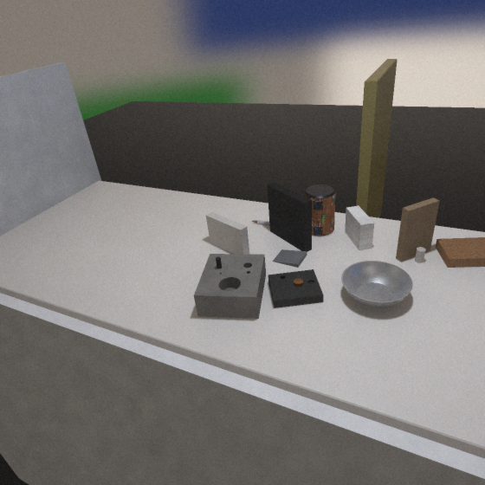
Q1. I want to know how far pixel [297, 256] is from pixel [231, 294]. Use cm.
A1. 22.9 cm

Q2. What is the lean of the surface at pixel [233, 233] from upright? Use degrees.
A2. 0 deg

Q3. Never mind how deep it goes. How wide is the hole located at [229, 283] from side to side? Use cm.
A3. 4.3 cm

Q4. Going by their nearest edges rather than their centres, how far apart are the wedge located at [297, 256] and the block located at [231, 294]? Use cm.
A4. 4.9 cm

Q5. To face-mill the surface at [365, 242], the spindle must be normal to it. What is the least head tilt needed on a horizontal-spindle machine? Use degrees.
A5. 0 deg

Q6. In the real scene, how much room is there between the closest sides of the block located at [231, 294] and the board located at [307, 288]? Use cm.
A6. 0.8 cm

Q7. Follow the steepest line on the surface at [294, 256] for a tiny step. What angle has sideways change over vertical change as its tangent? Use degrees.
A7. 81 deg

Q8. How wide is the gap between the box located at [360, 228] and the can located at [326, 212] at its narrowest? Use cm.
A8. 2.7 cm

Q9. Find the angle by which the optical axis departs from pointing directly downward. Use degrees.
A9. 58 deg

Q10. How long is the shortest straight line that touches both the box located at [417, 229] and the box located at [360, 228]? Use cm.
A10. 6.2 cm

